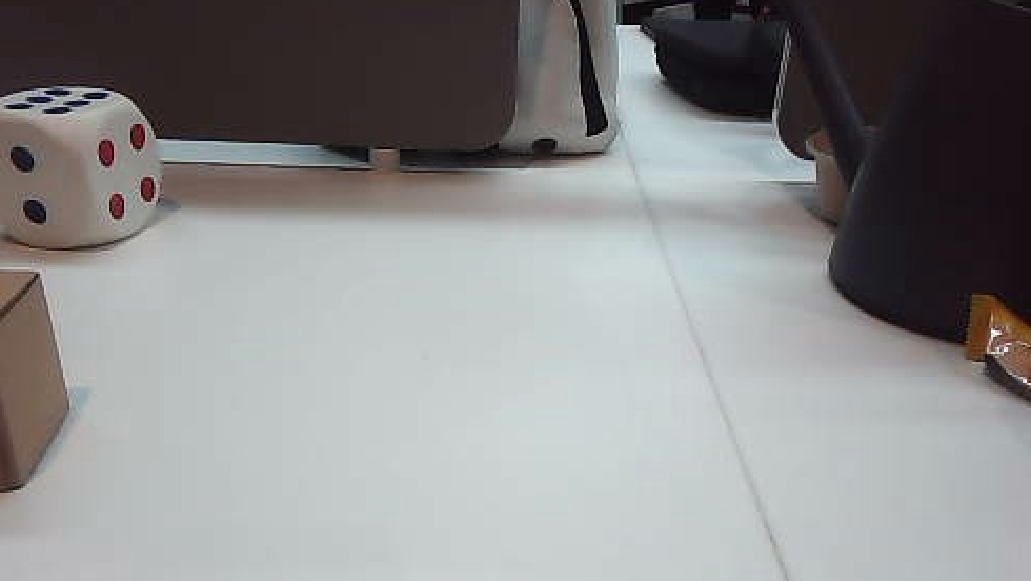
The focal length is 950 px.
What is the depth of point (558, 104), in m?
0.76
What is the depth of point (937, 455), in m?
0.42
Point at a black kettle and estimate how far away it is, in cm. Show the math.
Pixel: (985, 177)
Edge pixels: (848, 298), (939, 13)
Apparent span = √((939 − 848)² + (298 − 13)²) = 299 px
Physical span ≈ 15.7 cm
Depth = focal length × physical span ÷ apparent span = 950 × 15.7 ÷ 299 = 49.9 cm
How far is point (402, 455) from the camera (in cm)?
40.8
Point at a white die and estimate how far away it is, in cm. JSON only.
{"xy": [64, 152], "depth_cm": 55.8}
